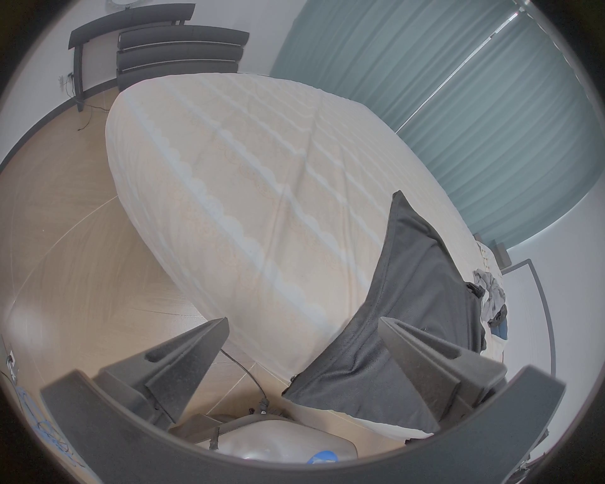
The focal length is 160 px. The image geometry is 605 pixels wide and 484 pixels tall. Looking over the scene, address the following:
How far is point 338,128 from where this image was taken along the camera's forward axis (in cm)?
36.9

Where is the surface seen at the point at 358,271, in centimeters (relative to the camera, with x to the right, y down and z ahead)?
(6.6, 3.4, 18.3)

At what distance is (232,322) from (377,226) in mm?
237

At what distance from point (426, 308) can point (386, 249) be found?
127 mm

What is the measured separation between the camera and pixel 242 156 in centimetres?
17.8

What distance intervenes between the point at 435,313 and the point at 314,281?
0.251 m

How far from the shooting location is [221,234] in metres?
0.137

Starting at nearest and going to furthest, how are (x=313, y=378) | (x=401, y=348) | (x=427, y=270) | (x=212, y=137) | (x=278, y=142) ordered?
(x=401, y=348), (x=313, y=378), (x=212, y=137), (x=278, y=142), (x=427, y=270)

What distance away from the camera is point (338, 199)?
22.4 centimetres

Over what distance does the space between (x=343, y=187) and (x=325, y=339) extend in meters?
0.211

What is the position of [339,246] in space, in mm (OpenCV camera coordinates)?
(44, 6, 187)

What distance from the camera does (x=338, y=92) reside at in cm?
125.2

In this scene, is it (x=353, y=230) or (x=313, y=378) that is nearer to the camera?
(x=313, y=378)

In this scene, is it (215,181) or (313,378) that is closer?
(313,378)

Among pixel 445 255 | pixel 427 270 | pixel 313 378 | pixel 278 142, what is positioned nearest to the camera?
pixel 313 378

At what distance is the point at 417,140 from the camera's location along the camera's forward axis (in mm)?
1125

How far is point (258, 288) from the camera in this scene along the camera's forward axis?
135 mm

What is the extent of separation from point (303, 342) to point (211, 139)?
9.77 inches

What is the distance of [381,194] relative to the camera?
30.0cm

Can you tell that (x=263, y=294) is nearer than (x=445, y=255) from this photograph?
Yes

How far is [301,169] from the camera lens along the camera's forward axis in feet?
0.703

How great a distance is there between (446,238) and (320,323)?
0.560 meters

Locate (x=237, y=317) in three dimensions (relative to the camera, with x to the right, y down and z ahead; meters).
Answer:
(-0.058, 0.068, 0.134)
